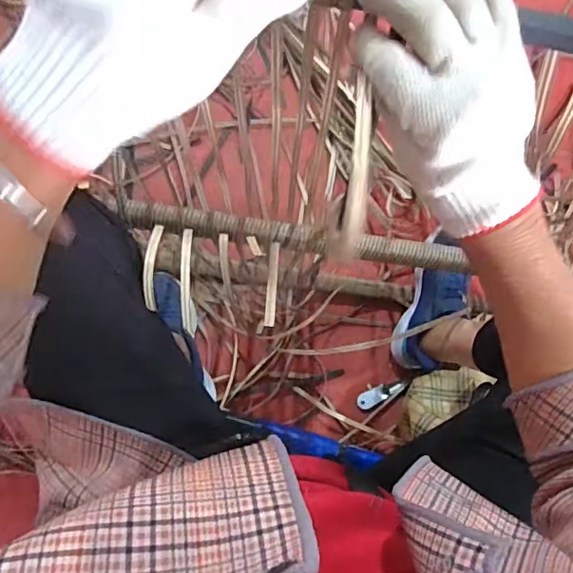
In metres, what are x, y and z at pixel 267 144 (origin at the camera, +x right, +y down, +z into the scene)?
(-0.026, -0.246, 1.027)

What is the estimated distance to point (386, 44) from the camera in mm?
288

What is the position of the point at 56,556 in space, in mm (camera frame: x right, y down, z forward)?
(-81, 98, 186)

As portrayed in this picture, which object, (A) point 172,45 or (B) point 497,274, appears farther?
(B) point 497,274

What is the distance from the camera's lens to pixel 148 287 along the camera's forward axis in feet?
1.630

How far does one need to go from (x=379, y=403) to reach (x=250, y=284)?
302mm

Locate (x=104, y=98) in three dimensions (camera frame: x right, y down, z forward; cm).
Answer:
(-7.2, -7.3, 23.8)

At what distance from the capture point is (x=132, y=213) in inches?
21.31

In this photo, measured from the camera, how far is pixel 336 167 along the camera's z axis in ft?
3.192

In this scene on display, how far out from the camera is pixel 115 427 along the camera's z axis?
43.7cm

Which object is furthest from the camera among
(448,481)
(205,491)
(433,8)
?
(448,481)

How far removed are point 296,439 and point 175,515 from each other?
402 mm

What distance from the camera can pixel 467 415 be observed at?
0.532 m

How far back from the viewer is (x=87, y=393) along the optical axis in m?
0.441

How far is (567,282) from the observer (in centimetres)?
31.6

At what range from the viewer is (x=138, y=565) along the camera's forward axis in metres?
0.189

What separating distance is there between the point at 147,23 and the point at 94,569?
205mm

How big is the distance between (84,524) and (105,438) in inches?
9.93

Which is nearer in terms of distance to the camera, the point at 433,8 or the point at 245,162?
the point at 433,8

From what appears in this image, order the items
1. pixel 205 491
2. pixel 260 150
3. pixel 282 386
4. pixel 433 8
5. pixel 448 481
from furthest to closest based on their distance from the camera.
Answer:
pixel 260 150, pixel 282 386, pixel 448 481, pixel 433 8, pixel 205 491

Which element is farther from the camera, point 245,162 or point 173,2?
point 245,162

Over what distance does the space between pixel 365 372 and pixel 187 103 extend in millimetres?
714

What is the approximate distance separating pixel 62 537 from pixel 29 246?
0.146 meters
